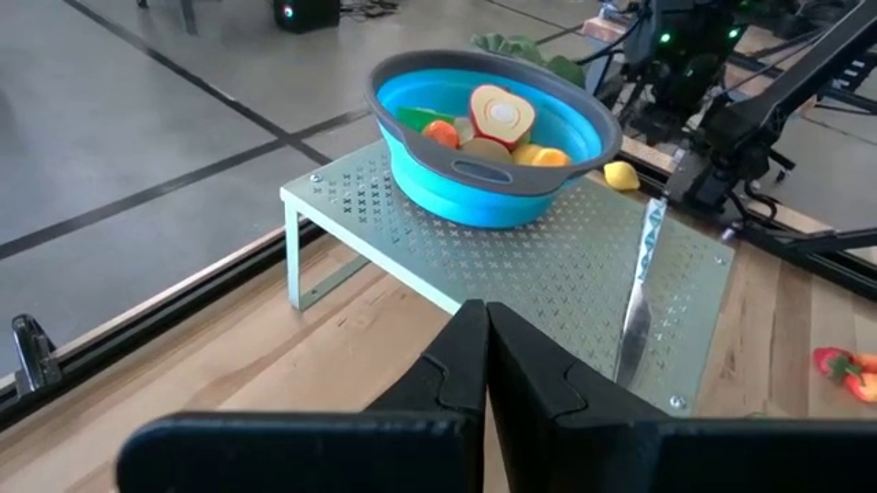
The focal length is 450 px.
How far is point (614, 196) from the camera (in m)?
0.417
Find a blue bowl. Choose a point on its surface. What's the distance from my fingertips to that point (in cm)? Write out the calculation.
Where the fingertips would meet: at (482, 328), depth ≈ 11.0 cm
Blue bowl: at (440, 81), depth ≈ 39.8 cm
Forward = object depth − fingertip depth = 39.8 − 11.0 = 28.8 cm
Right of the fingertips ≈ -1.1 cm
Down from the fingertips ≈ -17.1 cm
Straight-line distance = √(forward² + right² + down²) = √(28.8² + (-1.1)² + (-17.1)²) = 33.5 cm
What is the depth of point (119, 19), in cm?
291.6
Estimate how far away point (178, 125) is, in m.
2.163
